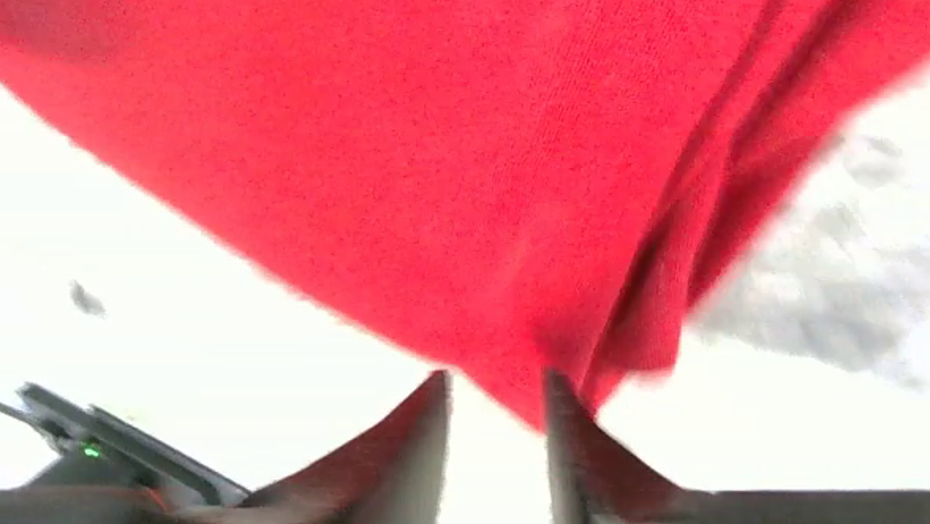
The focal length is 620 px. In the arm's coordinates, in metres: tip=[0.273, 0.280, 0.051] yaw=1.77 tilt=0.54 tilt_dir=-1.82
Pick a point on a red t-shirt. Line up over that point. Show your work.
Red t-shirt: pixel (506, 148)
Going straight down, the gripper lands at: (528, 347)
Gap right in the image ~ -0.007 m
Gap up in the image ~ 0.052 m
Image right, in the arm's axes = (cos(yaw), sin(yaw)) = (cos(1.77), sin(1.77)) = (-0.198, 0.980)
Image up, in the arm's axes = (-sin(yaw), cos(yaw)) = (-0.980, -0.198)
Move = gap right * image right + gap up * image up = -0.007 * (-0.198, 0.980) + 0.052 * (-0.980, -0.198) = (-0.050, -0.017) m
Target = tip + move = (0.273, 0.280) + (-0.050, -0.017) = (0.223, 0.263) m
Distance to move = sqrt((-0.050)**2 + (-0.017)**2) = 0.053 m
Lined up before the move (within 0.02 m)? 0.053 >= 0.02, so no
